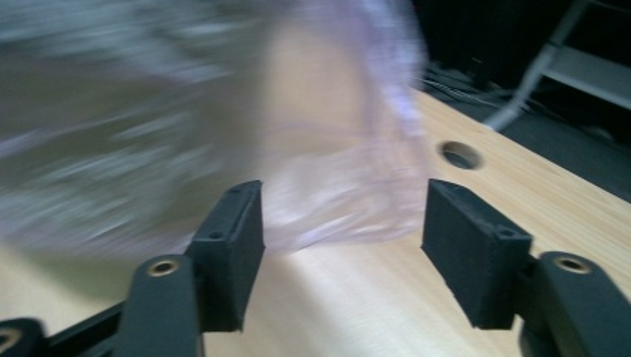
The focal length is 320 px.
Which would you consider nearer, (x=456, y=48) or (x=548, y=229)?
(x=548, y=229)

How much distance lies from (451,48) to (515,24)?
0.360 meters

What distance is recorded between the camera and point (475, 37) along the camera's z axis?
1847 mm

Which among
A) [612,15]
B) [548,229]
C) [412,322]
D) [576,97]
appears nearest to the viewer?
[412,322]

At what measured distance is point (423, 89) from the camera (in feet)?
5.911

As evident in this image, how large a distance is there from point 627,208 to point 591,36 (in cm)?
163.0

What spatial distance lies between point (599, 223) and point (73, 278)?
0.447m

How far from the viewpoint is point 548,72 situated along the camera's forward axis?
1.552 metres

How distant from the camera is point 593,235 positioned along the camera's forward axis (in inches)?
11.75

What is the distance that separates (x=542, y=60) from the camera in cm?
151.0

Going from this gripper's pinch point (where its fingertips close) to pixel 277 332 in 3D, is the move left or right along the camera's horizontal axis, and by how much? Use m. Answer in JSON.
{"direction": "left", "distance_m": 0.033}

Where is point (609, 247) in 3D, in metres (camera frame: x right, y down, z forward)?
(0.267, 0.063, 0.291)

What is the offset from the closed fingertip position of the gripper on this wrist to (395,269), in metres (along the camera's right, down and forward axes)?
(0.053, 0.064, 0.135)

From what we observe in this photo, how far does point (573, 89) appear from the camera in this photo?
1641 millimetres

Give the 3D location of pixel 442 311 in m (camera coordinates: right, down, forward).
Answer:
(0.091, 0.094, 0.228)

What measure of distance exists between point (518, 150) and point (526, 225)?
124 mm

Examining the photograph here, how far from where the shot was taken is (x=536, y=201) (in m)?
0.323

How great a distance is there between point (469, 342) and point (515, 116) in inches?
71.63

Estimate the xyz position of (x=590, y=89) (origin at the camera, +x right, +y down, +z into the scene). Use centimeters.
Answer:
(126.8, -40.8, 147.9)

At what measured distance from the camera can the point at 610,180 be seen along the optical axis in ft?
4.617

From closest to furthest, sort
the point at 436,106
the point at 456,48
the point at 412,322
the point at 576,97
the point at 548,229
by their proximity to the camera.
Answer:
the point at 412,322
the point at 548,229
the point at 436,106
the point at 576,97
the point at 456,48

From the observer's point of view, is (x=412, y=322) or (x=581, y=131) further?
(x=581, y=131)

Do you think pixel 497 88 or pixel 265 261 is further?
pixel 497 88

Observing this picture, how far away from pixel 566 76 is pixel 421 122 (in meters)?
1.594

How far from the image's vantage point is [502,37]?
5.612 feet

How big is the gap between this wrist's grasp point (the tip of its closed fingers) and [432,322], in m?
0.161

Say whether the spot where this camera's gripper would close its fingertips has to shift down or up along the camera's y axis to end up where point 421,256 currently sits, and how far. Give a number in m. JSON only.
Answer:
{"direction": "down", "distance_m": 0.056}
